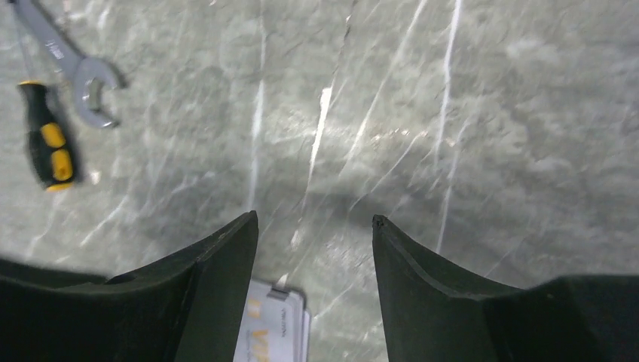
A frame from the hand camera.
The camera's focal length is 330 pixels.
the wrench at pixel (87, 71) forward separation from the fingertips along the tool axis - 4.9 inches
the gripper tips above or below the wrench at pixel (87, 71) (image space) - below
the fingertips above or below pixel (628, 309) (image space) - above
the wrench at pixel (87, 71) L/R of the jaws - left
